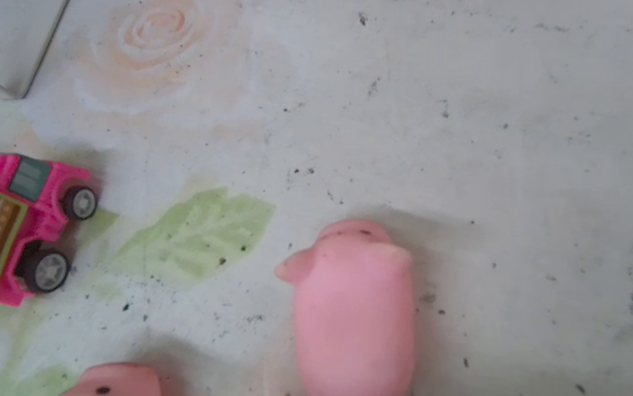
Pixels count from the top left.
Depth ordering question: point (615, 243) in front of point (0, 26) relative to the camera? Format: JSON
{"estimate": true}

Estimate the distance from the camera to point (71, 300). [millimetres] Format: JSON
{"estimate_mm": 150}

How far does the camera sit from point (1, 338) in millimetres? Format: JSON
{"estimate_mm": 151}

what depth is point (590, 36) at
[millimetres] Format: JSON
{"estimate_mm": 138}

What's the depth to point (40, 295) in millimetres? Format: JSON
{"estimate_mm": 154}

